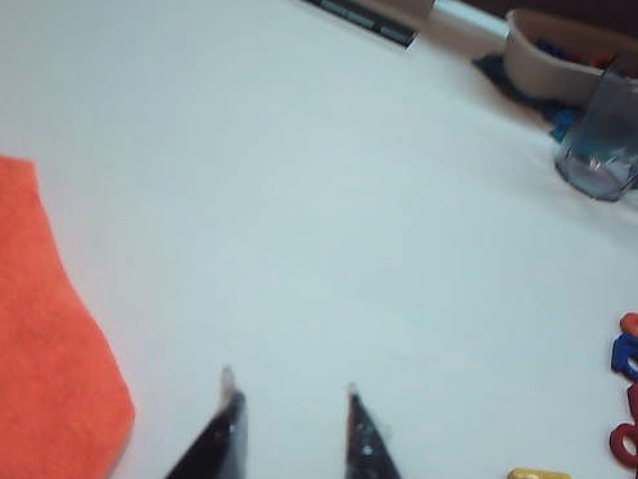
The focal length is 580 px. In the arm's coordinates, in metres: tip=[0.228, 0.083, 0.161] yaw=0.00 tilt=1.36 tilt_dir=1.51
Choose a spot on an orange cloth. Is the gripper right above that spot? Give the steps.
Orange cloth: at (0, 319)
Going straight down, the gripper lands: below the picture
Offset right in the picture ≈ -0.085 m
Offset up in the picture ≈ 0.068 m
Picture right, in the arm's axes = (cos(yaw), sin(yaw)) = (cos(0.00), sin(0.00)) = (1.000, 0.000)
Picture up, in the arm's axes = (-sin(yaw), cos(yaw)) = (0.000, 1.000)
Move = offset right × picture right + offset up × picture up = -0.085 × (1.000, 0.000) + 0.068 × (0.000, 1.000) = (-0.085, 0.068) m
Target = tip + move = (0.228, 0.083) + (-0.085, 0.068) = (0.143, 0.151) m
Distance to move = √((-0.085)² + 0.068²) = 0.109 m
Lined up (within 0.02 m)? 0.109 ≥ 0.02, so no
